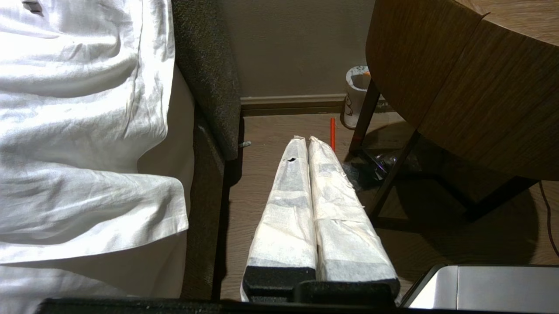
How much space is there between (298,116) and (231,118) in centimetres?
38.5

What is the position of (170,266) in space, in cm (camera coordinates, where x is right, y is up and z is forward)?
(-13.2, -12.8, 34.4)

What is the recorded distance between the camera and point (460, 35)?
0.263 meters

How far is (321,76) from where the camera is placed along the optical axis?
0.867m

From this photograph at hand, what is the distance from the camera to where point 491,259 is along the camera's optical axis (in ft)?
2.378

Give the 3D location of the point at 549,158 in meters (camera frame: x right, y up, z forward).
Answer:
(0.294, 0.003, 0.305)

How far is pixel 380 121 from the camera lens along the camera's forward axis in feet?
3.190

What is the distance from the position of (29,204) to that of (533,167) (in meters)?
0.478

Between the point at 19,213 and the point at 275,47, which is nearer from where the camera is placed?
the point at 19,213

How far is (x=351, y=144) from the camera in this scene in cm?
84.6

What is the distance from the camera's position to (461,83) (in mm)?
290

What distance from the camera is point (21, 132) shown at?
0.589 ft

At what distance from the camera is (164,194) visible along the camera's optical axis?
0.245 metres

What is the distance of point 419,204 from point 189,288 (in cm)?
66.5

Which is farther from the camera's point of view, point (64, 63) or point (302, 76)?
point (302, 76)

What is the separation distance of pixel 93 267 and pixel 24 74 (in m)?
0.152

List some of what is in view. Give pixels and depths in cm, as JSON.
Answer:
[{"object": "paper cup", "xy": [356, 96], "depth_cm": 80.0}]
